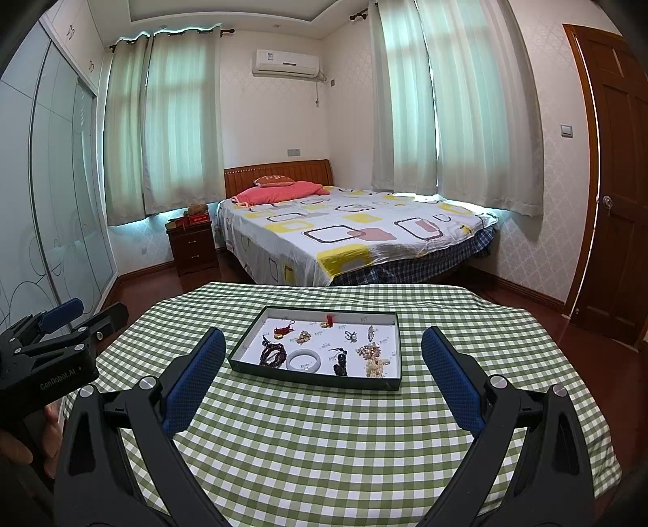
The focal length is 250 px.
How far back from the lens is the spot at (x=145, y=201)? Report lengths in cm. 200.1 centimetres
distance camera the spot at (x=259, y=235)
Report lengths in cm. 135.4 centimetres
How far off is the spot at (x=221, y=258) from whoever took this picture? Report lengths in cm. 255.1 centimetres
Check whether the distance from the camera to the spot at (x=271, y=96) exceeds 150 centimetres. yes
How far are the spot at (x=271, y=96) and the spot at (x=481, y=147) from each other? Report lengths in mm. 2434 millimetres
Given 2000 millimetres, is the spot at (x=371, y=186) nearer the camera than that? no
